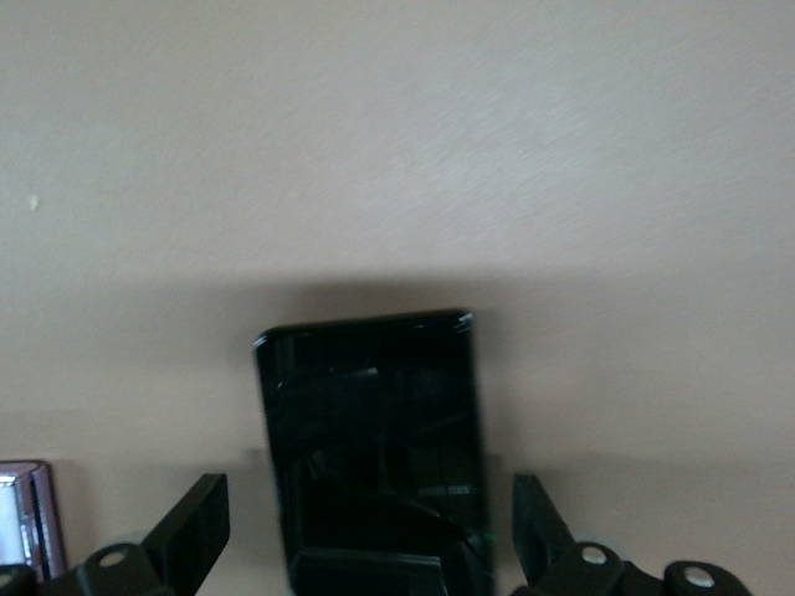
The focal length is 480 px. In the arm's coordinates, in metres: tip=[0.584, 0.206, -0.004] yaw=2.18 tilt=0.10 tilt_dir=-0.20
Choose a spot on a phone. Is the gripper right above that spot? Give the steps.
Phone: at (374, 422)
Going straight down, the gripper lands at: (371, 485)
Gap right in the picture ≈ 0.003 m
Gap up in the picture ≈ 0.025 m
Picture right, in the arm's axes = (cos(yaw), sin(yaw)) = (cos(2.18), sin(2.18)) = (-0.572, 0.820)
Picture up, in the arm's axes = (-sin(yaw), cos(yaw)) = (-0.820, -0.572)
Move = gap right × picture right + gap up × picture up = 0.003 × (-0.572, 0.820) + 0.025 × (-0.820, -0.572) = (-0.022, -0.012) m
Target = tip + move = (0.584, 0.206) + (-0.022, -0.012) = (0.562, 0.194) m
Length of the move = √((-0.022)² + (-0.012)²) = 0.025 m
Lined up (within 0.02 m)? 0.025 ≥ 0.02, so no
